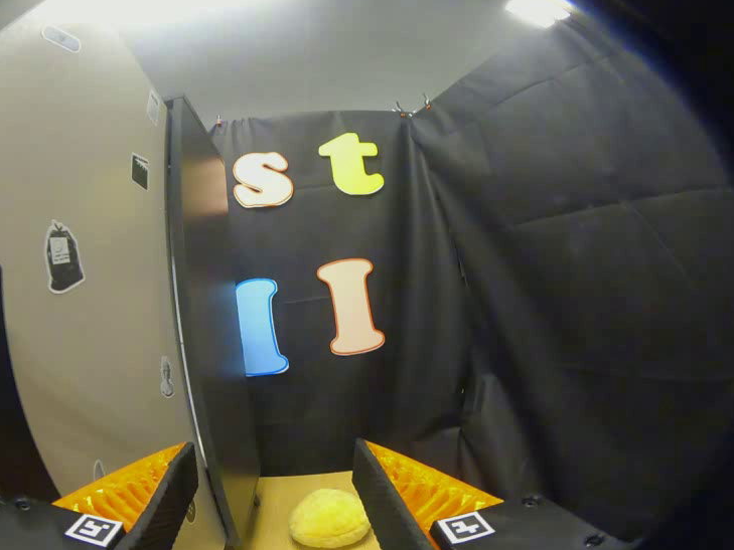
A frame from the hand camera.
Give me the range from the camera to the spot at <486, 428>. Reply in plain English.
It's about 72.1 cm away.
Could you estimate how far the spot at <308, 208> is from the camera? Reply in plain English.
I'd say 88.3 cm.
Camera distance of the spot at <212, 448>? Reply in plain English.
Maybe 30.3 cm.
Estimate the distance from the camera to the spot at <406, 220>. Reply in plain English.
I'd say 93.6 cm.
